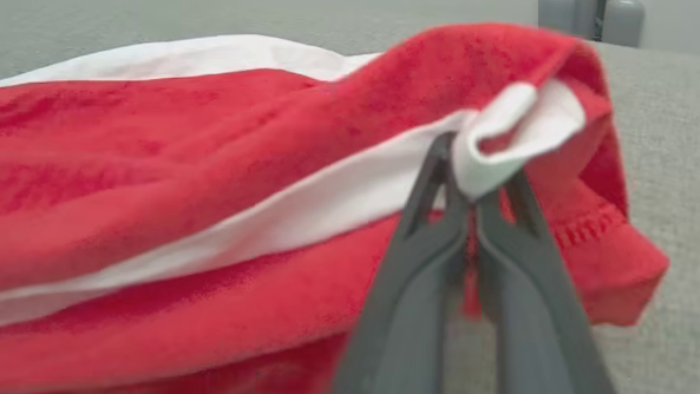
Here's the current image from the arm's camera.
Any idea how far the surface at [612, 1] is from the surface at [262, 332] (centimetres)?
53.1 cm

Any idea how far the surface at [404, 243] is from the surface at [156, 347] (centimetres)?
8.7 cm

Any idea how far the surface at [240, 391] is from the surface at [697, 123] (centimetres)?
20.9 cm

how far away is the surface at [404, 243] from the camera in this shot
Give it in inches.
3.2 in

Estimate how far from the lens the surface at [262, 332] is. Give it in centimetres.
13.3 cm

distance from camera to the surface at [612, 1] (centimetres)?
52.8 cm

